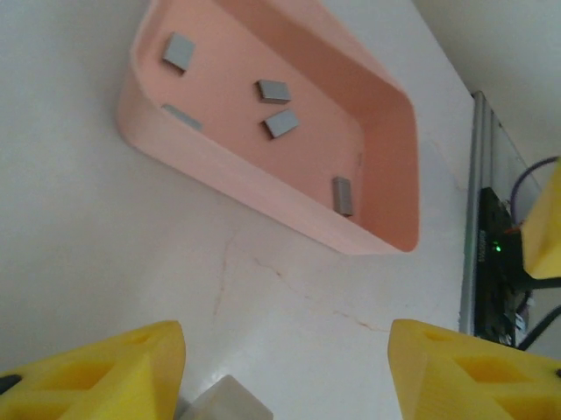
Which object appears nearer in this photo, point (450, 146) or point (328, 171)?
point (328, 171)

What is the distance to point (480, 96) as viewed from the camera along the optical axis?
0.549 metres

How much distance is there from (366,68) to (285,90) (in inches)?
2.46

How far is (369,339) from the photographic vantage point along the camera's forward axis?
0.222m

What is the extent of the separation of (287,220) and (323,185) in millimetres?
52

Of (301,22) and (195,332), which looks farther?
(301,22)

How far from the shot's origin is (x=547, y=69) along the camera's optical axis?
1.665 feet

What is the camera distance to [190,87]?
0.180m

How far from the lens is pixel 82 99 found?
0.145 meters

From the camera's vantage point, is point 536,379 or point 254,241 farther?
point 254,241

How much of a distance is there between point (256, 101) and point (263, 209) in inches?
2.77

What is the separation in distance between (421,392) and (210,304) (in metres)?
0.105

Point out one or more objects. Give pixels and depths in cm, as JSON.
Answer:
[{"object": "pink tray", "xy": [264, 187], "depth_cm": 15.3}, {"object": "bench", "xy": [88, 220], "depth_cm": 13.4}]

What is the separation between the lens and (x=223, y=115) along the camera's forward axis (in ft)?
0.623

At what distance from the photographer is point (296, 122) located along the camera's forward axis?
0.724ft

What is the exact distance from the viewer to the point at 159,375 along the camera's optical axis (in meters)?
0.078

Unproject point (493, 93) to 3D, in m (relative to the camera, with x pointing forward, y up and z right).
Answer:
(0.557, 0.190, 0.347)

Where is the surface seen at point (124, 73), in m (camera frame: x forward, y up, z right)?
(0.160, 0.064, -0.073)
